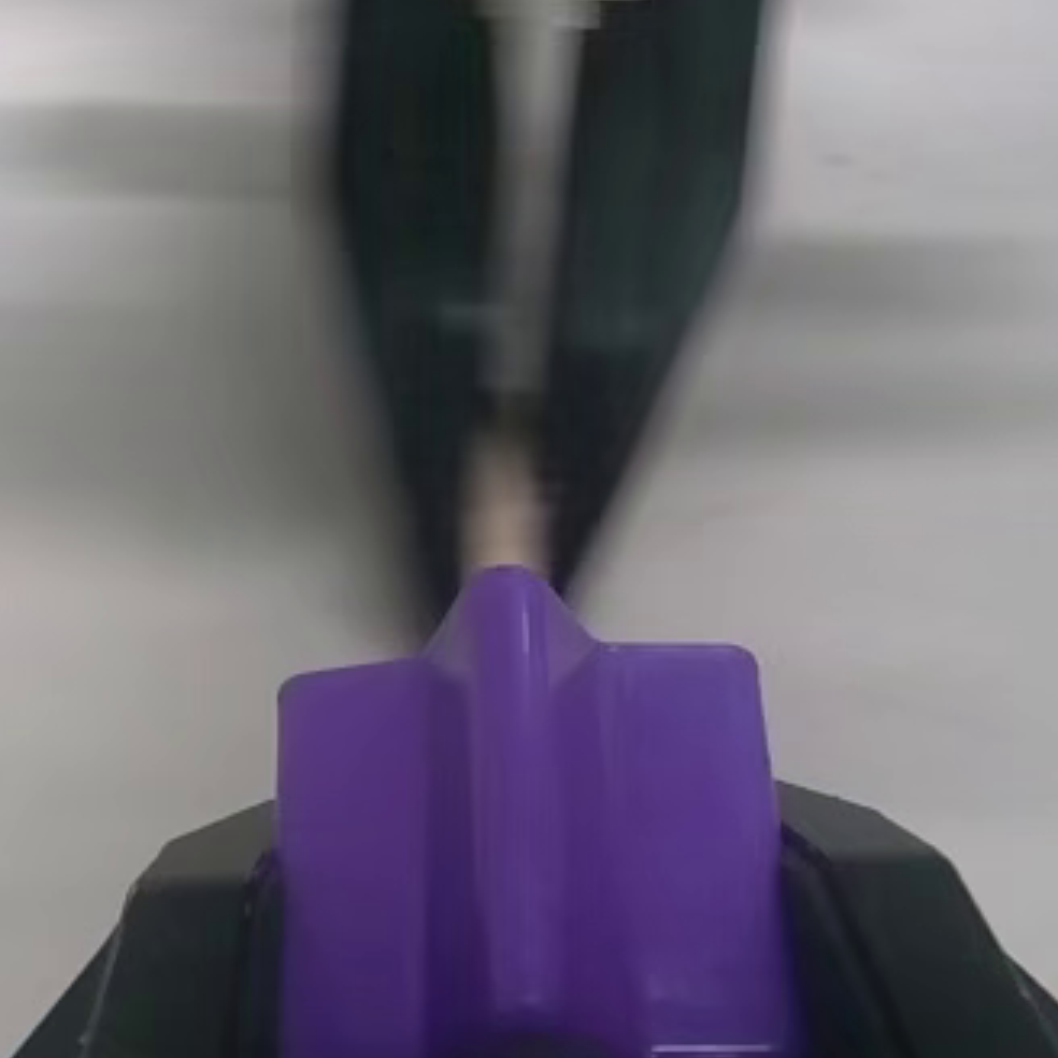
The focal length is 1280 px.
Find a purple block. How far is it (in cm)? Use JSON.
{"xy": [524, 862], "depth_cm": 6.9}
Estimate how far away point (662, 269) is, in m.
0.103
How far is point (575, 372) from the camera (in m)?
0.103
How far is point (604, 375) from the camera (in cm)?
10.3
